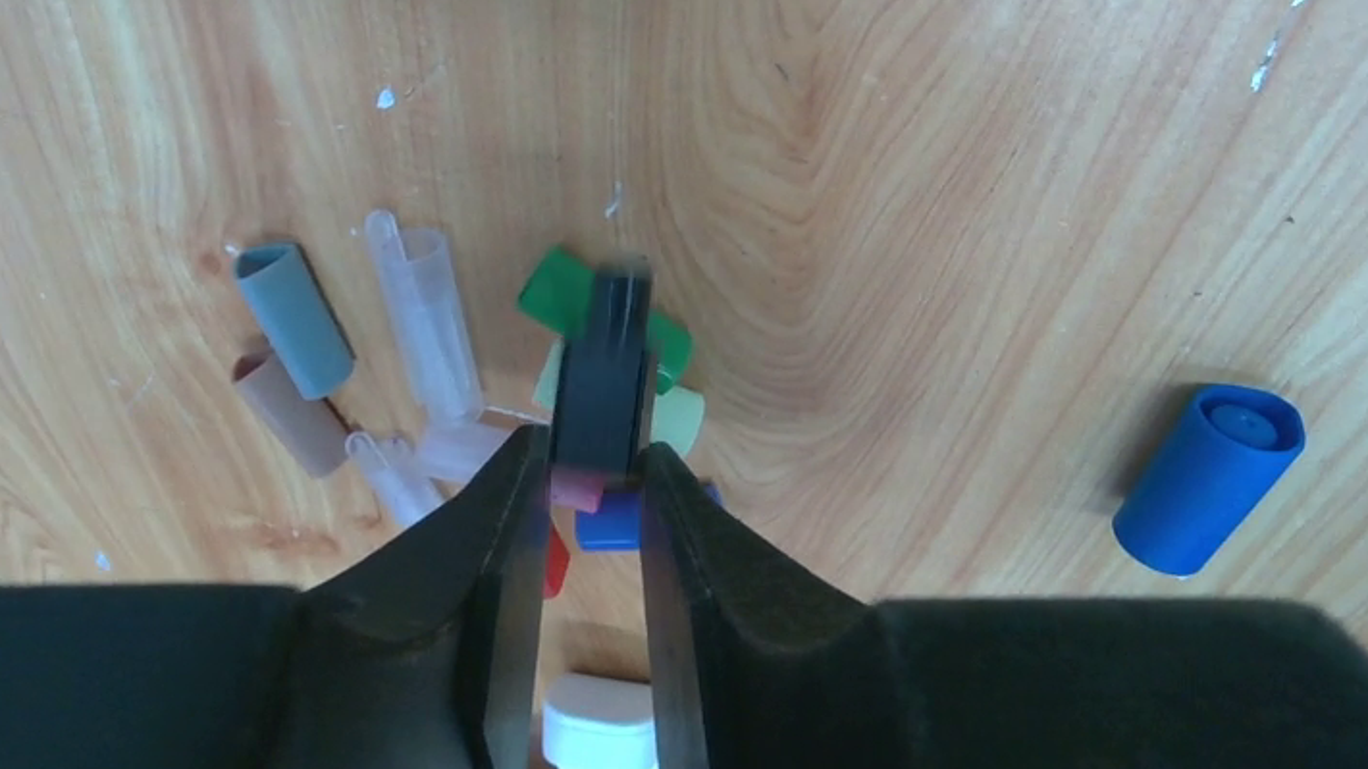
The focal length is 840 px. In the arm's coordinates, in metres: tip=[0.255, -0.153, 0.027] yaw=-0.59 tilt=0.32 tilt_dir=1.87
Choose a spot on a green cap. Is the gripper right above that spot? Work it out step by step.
Green cap: pixel (553, 299)
Spot straight below the gripper: (590, 451)
Error right in the image ≈ -0.009 m
Error up in the image ≈ 0.026 m
Image right, in the arm's axes = (cos(yaw), sin(yaw)) = (cos(-0.59), sin(-0.59)) = (0.831, -0.556)
Image up, in the arm's axes = (-sin(yaw), cos(yaw)) = (0.556, 0.831)
Move = error right * image right + error up * image up = -0.009 * (0.831, -0.556) + 0.026 * (0.556, 0.831) = (0.007, 0.027) m
New position = tip + move = (0.255, -0.153) + (0.007, 0.027) = (0.262, -0.126) m
Length of the move = sqrt(0.007^2 + 0.027^2) = 0.028 m
Lined up (within 0.02 m)? 0.028 >= 0.02, so no
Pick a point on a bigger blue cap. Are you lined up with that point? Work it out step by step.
Bigger blue cap: pixel (1236, 444)
Spot straight below the gripper: (590, 451)
Error right in the image ≈ 0.097 m
Error up in the image ≈ 0.022 m
Image right, in the arm's axes = (cos(yaw), sin(yaw)) = (cos(-0.59), sin(-0.59)) = (0.831, -0.556)
Image up, in the arm's axes = (-sin(yaw), cos(yaw)) = (0.556, 0.831)
Move = error right * image right + error up * image up = 0.097 * (0.831, -0.556) + 0.022 * (0.556, 0.831) = (0.093, -0.036) m
New position = tip + move = (0.255, -0.153) + (0.093, -0.036) = (0.348, -0.189) m
Length of the move = sqrt(0.093^2 + (-0.036)^2) = 0.100 m
Lined up (within 0.02 m)? 0.100 >= 0.02, so no
